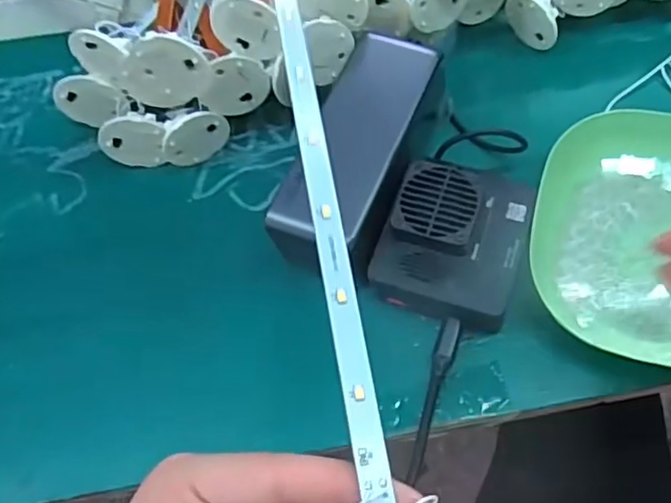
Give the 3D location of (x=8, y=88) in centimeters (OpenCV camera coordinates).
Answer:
(-20.2, -10.5, 44.1)

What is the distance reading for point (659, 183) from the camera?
32.3cm

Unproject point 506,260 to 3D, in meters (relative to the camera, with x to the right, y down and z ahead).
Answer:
(0.086, 0.005, 0.295)

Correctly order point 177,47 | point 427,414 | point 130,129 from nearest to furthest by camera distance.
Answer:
1. point 427,414
2. point 177,47
3. point 130,129

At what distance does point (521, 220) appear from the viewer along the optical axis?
301 millimetres

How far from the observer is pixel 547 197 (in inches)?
12.37

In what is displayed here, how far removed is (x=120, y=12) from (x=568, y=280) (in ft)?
1.12

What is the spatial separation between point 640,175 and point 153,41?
268 millimetres

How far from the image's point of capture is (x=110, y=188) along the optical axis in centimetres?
39.5

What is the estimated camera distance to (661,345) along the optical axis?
285mm

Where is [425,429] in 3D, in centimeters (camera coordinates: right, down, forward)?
(4.4, 8.5, 29.0)

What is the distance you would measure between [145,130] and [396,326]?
180mm

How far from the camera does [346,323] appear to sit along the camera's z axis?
205 mm

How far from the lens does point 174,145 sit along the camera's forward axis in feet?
1.20

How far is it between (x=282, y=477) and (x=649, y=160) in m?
0.27

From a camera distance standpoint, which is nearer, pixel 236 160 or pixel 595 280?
pixel 595 280

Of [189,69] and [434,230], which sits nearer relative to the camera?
[434,230]

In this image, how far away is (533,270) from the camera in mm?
293

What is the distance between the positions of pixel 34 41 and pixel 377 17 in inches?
10.53

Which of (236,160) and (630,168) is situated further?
(236,160)

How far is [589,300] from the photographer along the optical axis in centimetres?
30.3

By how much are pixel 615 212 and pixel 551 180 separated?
0.139ft

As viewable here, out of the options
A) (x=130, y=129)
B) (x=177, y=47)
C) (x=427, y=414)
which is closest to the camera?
(x=427, y=414)
